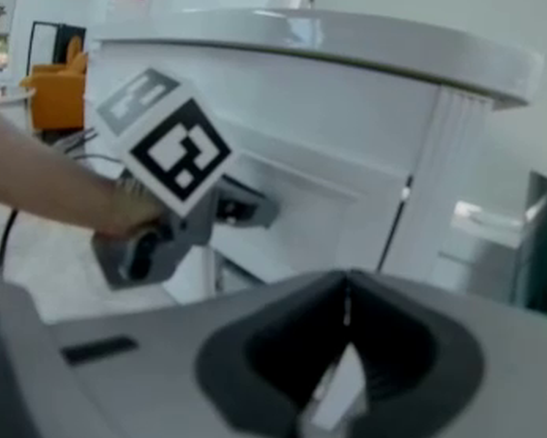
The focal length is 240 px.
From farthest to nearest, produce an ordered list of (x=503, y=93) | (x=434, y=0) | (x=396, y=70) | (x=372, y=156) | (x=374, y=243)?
(x=434, y=0) → (x=374, y=243) → (x=372, y=156) → (x=396, y=70) → (x=503, y=93)

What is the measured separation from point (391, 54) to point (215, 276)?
44.4 centimetres

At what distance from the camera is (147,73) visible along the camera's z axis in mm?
155

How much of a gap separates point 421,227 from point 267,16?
287mm

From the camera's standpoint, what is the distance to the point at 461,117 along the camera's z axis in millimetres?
144

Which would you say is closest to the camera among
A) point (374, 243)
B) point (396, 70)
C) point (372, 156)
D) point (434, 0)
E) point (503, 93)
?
point (503, 93)

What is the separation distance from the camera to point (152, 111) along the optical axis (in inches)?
5.14

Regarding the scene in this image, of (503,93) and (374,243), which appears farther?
(374,243)

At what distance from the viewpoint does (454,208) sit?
177 mm

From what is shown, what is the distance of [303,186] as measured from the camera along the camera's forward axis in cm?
26.4

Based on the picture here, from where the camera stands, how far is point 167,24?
308 millimetres

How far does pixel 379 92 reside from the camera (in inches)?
7.19

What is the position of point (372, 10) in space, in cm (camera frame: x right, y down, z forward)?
(30.5, -71.8, 56.5)

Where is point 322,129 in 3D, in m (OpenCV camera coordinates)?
(0.049, -0.093, 0.235)

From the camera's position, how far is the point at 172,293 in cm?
59.9

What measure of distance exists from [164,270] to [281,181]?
5.94 inches

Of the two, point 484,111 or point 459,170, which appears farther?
point 459,170

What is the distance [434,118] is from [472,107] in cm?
3.5

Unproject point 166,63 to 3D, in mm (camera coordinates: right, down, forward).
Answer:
(-211, -261, 374)

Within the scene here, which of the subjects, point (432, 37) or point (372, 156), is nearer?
point (432, 37)

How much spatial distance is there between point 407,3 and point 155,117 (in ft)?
2.871

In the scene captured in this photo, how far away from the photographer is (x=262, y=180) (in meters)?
0.298

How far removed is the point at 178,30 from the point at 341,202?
0.351m
